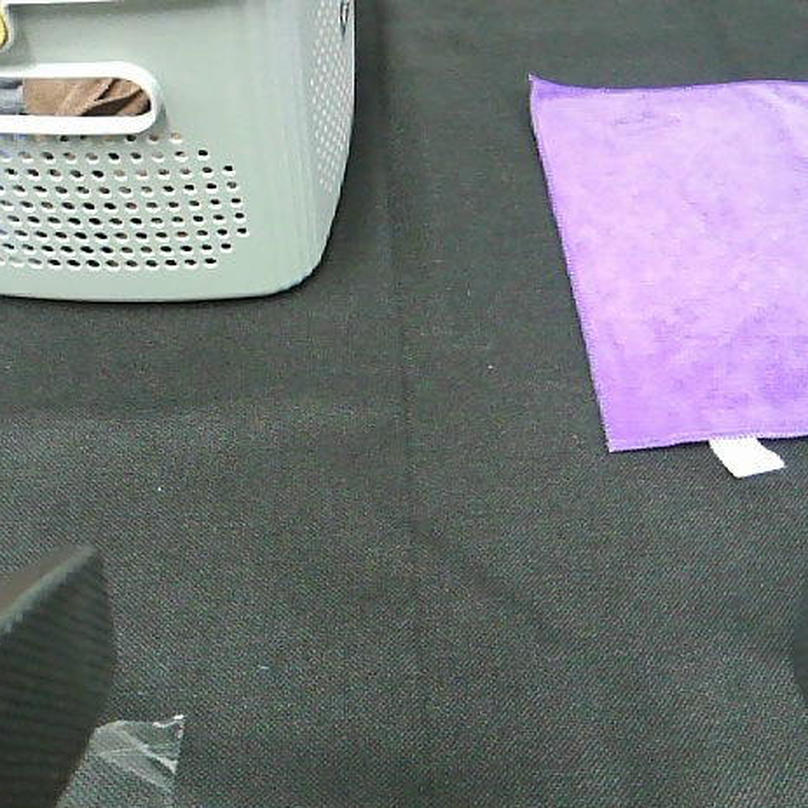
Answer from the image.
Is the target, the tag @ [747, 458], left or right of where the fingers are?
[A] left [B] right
B
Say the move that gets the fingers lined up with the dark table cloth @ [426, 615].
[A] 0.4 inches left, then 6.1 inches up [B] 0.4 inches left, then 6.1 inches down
B
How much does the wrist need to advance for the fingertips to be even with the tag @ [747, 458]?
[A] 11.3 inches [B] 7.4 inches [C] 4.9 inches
A
